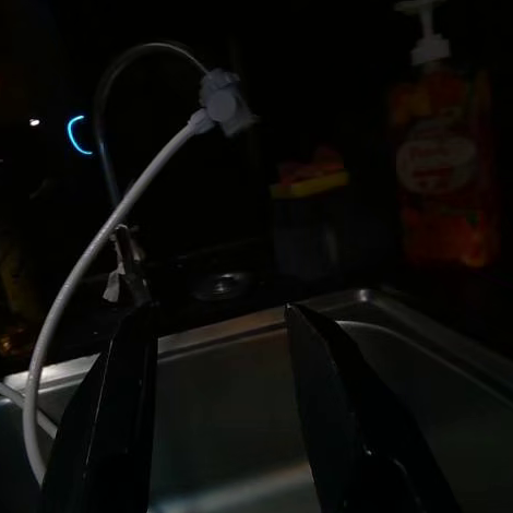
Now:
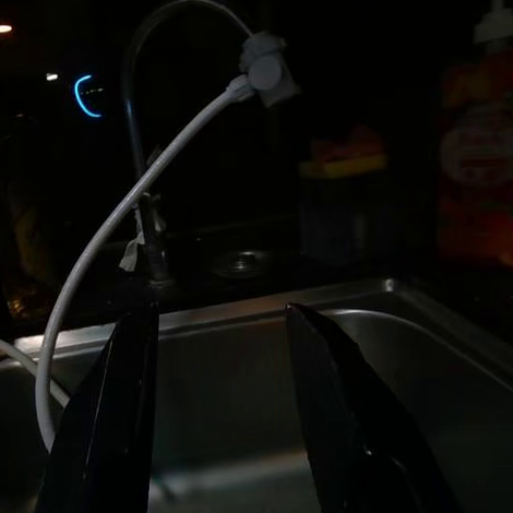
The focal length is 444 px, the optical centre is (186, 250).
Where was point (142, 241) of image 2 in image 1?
[122, 271]
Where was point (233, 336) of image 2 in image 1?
[217, 357]
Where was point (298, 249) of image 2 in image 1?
[275, 268]
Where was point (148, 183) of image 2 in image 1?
[124, 214]
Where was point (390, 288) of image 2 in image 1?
[364, 298]
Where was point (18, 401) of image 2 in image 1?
[9, 438]
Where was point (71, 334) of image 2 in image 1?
[58, 367]
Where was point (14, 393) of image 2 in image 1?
[6, 430]
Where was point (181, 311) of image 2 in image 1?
[165, 336]
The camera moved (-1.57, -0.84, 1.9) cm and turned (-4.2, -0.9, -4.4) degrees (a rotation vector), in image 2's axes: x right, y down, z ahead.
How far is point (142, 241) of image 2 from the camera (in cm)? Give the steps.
In image 1: (122, 271)
Lens distortion: small
With the camera's turn undone = (122, 271) rotated by (4.2, 0.9, 4.4) degrees = (129, 234)
Parallax in x = 129 - 142 = -13 px
Pixels from centre = 129 - 186 = -57 px
Depth = (focal length × move right - pixels from centre × move ahead) / parallax = (444 × (-1.57) - (-57) × 1.9) / (-13) = (-697.08 - (-108.3)) / (-13) = -588.78 / (-13) = 45.3 cm
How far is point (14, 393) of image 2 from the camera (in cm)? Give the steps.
In image 1: (6, 430)
Lens distortion: small
With the camera's turn undone = (6, 430) rotated by (4.2, 0.9, 4.4) degrees = (7, 379)
Parallax in y = 379 - 393 = -14 px
Pixels from centre = 379 - 250 = 129 px
Depth = (focal length × move down - pixels from centre × move ahead) / parallax = (444 × (-0.84) - 129 × 1.9) / (-14) = (-372.96 - 245.1) / (-14) = -618.06 / (-14) = 44.1 cm
